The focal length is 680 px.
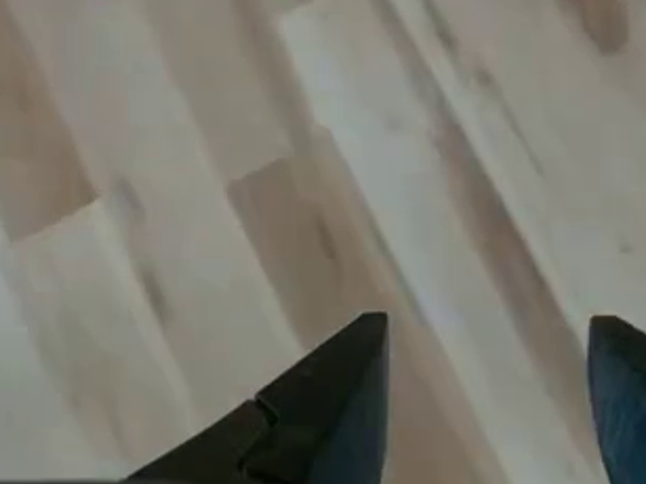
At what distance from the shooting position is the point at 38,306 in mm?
271

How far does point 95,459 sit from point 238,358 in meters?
0.063

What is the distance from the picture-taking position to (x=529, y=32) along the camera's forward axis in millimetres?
245

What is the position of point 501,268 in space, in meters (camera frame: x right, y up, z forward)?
(0.064, -0.009, 0.238)

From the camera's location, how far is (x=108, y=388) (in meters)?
0.262

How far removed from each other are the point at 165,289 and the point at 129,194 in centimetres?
3.8

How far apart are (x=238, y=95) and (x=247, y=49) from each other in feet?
0.060

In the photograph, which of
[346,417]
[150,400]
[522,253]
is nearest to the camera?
[346,417]

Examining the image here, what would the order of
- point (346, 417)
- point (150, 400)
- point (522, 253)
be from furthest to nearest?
point (150, 400) > point (522, 253) > point (346, 417)

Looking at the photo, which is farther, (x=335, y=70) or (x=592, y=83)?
(x=335, y=70)

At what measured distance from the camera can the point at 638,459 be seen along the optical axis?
0.265ft

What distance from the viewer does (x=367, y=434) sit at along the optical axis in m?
0.082

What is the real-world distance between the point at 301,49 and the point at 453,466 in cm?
16.2

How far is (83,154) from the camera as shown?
275 mm

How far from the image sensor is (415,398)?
23.9 centimetres

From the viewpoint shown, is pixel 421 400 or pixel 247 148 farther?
pixel 247 148

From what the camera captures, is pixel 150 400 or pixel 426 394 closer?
pixel 426 394

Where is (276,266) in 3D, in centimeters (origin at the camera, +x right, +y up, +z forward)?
(-1.6, -0.9, 25.4)

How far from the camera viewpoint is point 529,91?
0.242 metres

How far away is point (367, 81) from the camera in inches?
10.05

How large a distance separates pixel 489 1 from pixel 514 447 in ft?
0.536

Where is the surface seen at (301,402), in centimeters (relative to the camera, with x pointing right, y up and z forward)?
(-0.2, -1.8, 7.7)

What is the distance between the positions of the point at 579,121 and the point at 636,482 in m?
0.181
